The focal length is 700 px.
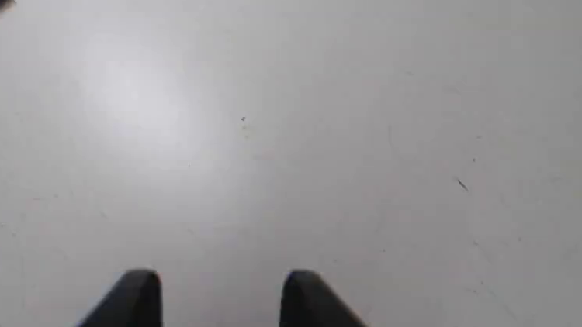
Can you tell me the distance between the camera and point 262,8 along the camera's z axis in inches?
16.91

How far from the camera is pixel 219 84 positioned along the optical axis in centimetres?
40.8

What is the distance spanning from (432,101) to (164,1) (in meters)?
0.18

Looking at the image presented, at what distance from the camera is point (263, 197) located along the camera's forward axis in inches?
14.58

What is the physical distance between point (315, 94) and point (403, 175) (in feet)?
0.23

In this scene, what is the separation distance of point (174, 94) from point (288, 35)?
76 mm

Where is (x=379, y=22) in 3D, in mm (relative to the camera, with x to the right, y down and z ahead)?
(51, -82, 413)

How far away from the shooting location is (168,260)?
1.178 feet

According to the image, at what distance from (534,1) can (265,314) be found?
228 mm

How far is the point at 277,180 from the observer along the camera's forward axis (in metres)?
0.37

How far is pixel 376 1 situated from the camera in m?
0.42

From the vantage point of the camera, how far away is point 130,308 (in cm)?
9.6

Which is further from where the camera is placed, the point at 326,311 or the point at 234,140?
the point at 234,140

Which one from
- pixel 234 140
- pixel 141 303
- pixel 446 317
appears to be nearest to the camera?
pixel 141 303

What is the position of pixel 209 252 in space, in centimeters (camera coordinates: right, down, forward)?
(-4.2, 4.6, 35.9)

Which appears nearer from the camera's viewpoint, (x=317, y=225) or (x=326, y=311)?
(x=326, y=311)

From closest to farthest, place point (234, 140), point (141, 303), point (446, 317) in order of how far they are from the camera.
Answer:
point (141, 303) → point (446, 317) → point (234, 140)

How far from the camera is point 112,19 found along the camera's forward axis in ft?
1.45

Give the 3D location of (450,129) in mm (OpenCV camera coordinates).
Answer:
(82, -18, 377)

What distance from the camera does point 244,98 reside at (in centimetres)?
40.1

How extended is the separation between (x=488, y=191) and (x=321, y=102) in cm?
9.9

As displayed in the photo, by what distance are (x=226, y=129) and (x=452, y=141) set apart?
0.12 m

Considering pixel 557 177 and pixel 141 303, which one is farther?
pixel 557 177
